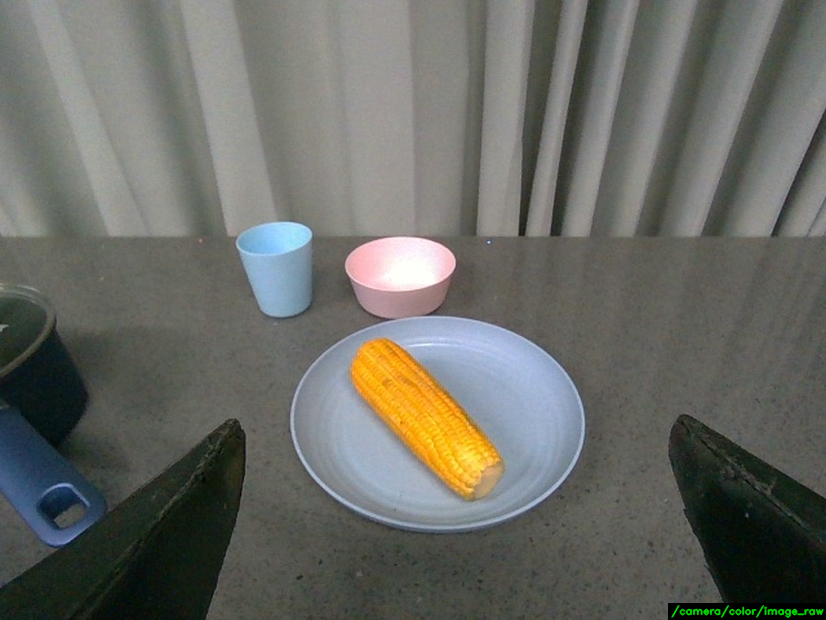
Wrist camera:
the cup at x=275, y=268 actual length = 4.0 inches
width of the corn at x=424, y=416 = 1.9 inches
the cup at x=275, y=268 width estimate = 2.6 inches
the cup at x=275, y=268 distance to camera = 19.9 inches
